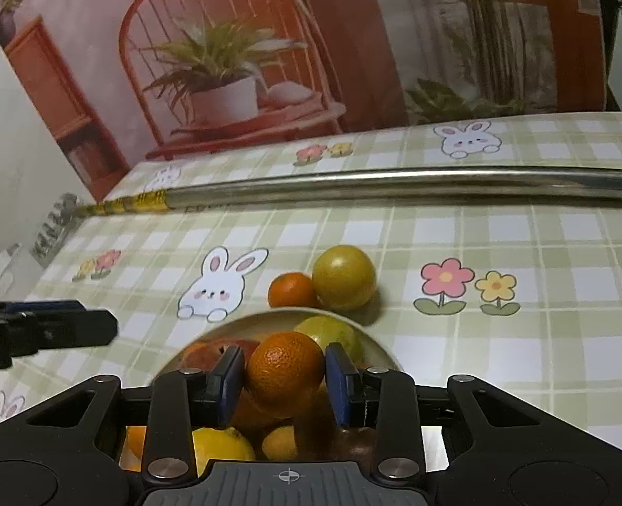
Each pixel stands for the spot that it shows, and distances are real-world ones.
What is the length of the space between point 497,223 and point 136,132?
0.783m

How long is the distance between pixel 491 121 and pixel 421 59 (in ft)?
0.723

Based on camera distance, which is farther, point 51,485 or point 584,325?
point 584,325

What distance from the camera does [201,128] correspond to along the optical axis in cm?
77.5

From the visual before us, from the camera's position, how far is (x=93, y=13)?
23.51 inches

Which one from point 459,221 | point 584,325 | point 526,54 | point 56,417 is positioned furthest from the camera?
point 526,54

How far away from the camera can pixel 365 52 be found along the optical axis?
60.5cm

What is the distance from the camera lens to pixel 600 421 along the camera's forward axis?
16.8cm

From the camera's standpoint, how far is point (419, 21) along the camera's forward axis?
0.542 m

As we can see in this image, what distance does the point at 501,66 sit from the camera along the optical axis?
0.552 metres

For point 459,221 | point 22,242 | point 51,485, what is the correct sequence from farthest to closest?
1. point 22,242
2. point 459,221
3. point 51,485

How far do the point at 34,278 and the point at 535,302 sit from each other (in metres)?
1.389

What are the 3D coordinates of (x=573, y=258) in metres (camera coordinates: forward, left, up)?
(0.255, -0.203, -0.003)

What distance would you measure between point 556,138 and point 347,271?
0.309 m

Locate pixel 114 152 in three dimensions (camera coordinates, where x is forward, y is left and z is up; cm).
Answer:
(85.1, 47.2, 24.9)

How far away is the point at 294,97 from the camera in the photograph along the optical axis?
693 mm

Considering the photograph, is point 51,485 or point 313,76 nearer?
point 51,485

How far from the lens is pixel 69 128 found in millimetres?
810

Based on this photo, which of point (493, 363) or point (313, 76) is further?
point (313, 76)

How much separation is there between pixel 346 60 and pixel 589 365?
23.43 inches

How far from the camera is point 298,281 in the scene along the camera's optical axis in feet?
0.964

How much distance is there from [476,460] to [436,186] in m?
0.315

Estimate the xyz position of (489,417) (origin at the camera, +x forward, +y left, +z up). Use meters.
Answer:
(0.078, -0.042, -0.037)
